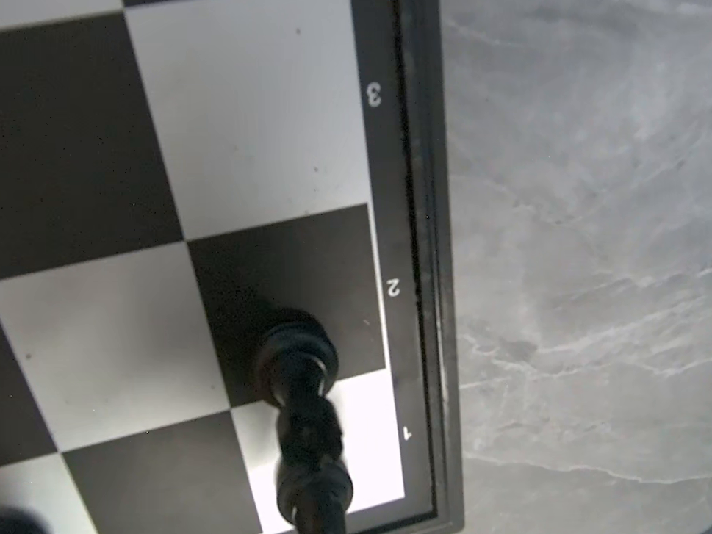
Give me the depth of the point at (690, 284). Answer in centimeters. 14.9 centimeters
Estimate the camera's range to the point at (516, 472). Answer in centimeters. 15.7 centimeters
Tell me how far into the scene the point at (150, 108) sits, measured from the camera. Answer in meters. 0.084 meters
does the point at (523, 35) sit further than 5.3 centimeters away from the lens yes
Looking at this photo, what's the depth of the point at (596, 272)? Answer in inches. 5.5 inches
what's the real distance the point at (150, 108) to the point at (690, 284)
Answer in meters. 0.150 meters
